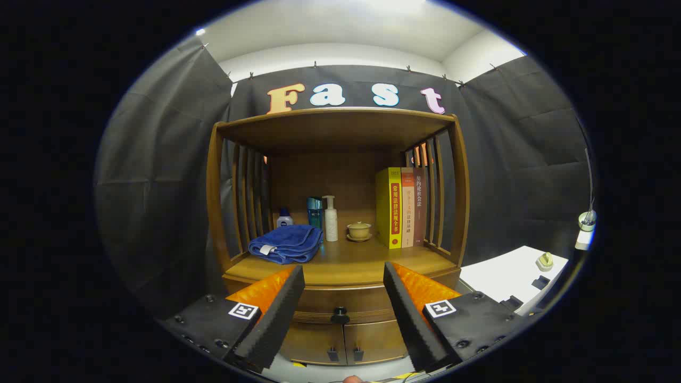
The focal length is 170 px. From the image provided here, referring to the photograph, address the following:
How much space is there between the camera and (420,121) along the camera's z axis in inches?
14.50

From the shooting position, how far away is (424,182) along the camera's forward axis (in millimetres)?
531

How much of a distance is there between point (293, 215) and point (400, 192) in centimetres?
44.8

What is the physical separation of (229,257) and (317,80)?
41.37 inches

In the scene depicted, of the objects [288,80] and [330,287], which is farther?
[288,80]

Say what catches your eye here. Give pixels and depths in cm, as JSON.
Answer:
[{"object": "counter", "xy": [351, 263], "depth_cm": 42.5}, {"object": "drawer", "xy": [319, 300], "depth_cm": 31.4}, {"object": "cabinet", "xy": [340, 298], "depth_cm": 31.4}]

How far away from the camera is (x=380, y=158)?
0.72 metres

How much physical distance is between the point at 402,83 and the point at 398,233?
3.147ft

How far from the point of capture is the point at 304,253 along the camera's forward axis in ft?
1.41

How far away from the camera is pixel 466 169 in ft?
1.07

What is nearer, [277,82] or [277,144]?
[277,144]

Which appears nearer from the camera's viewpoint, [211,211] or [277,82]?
[211,211]

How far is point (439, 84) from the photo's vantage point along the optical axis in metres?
0.77

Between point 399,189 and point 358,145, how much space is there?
0.24 meters

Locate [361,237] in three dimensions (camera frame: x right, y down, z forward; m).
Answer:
(0.059, 0.165, 0.627)

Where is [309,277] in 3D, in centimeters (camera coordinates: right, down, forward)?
(-8.0, 20.3, 34.9)

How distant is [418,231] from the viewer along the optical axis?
0.52 meters

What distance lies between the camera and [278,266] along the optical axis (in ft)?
1.28
